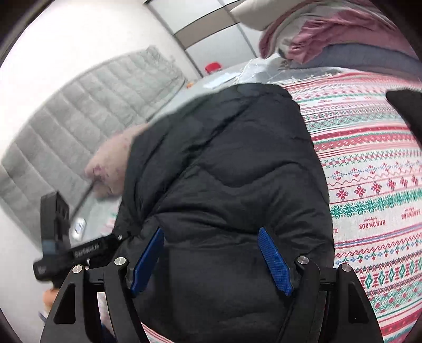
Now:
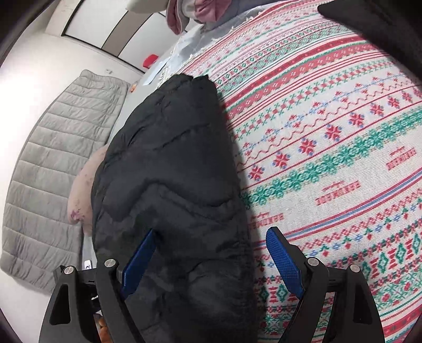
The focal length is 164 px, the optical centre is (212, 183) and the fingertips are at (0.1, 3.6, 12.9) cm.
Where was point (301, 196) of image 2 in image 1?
[350, 221]
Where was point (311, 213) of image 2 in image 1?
[355, 233]
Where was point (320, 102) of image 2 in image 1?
[373, 166]
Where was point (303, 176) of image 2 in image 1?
[354, 209]
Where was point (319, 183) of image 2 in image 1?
[362, 215]
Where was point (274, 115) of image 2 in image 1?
[342, 163]
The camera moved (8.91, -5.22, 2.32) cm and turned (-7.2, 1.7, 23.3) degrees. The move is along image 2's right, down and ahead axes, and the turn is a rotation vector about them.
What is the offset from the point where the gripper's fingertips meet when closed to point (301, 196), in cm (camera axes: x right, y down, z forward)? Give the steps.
Match in image 1: (350, 221)
Lens distortion: too large to triangulate
Depth by eye ≈ 12.0 cm
Right of the camera ≈ 7.3 cm
Down from the camera ≈ 1.1 cm
From the fingertips = (right, down, depth) − fingertips = (7.3, 1.1, 12.0) − (0.1, 3.6, 12.9) = (7.2, -2.5, -0.9) cm
If I closed now, would that point be between the fingertips? no
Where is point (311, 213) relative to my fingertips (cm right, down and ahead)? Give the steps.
Match in image 1: (355, 233)
Lens distortion: too large to triangulate
Depth by eye ≈ 11.0 cm
Right of the camera ≈ 7.8 cm
Down from the camera ≈ 2.3 cm
From the fingertips = (right, down, depth) − fingertips = (7.8, 2.3, 11.0) − (0.1, 3.6, 12.9) = (7.7, -1.3, -1.9) cm
If I closed now, would that point be between the fingertips? no
